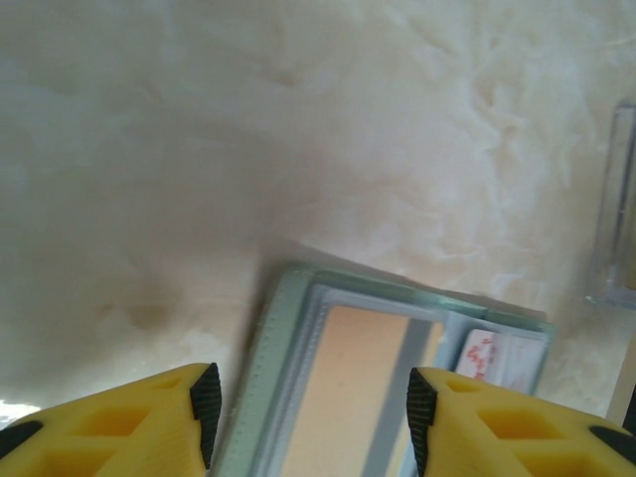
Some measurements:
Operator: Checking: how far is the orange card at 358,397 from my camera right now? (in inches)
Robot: 5.4in
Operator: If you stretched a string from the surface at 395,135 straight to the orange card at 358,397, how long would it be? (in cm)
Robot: 9.1cm
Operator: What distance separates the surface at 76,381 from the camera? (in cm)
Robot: 9.9cm
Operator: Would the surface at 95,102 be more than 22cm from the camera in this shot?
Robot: nope
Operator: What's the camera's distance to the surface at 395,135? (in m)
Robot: 0.133m
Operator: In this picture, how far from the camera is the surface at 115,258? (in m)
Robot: 0.099m
